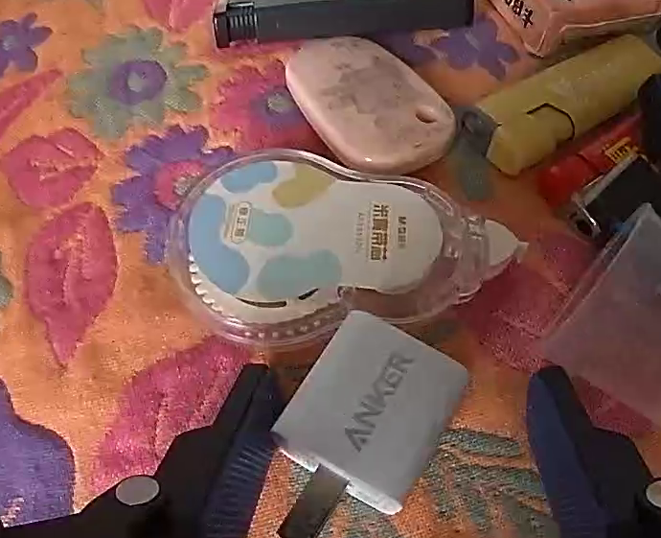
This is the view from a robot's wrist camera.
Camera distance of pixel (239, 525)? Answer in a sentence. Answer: The camera sees pixel (239, 525) at a depth of 8.8 centimeters.
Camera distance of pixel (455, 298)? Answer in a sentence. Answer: The camera sees pixel (455, 298) at a depth of 12.7 centimeters.
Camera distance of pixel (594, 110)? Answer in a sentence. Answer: The camera sees pixel (594, 110) at a depth of 15.3 centimeters.
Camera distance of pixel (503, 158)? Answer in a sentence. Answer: The camera sees pixel (503, 158) at a depth of 14.7 centimeters.
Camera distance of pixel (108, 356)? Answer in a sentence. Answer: The camera sees pixel (108, 356) at a depth of 12.9 centimeters.
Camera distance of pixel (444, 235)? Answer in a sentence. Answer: The camera sees pixel (444, 235) at a depth of 12.8 centimeters.
